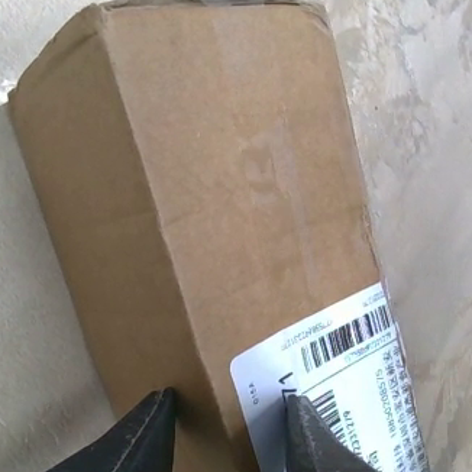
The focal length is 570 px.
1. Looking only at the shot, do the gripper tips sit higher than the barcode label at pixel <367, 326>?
No.
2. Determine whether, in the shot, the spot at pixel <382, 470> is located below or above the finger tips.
In the shot, the spot at pixel <382, 470> is below the finger tips.
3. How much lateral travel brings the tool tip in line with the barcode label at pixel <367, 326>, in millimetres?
40 millimetres to the right, roughly.
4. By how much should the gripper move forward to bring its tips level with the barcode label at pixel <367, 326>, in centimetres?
It's 2.7 centimetres.
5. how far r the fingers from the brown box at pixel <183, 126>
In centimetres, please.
The fingertips are 7.0 centimetres from the brown box at pixel <183, 126>.
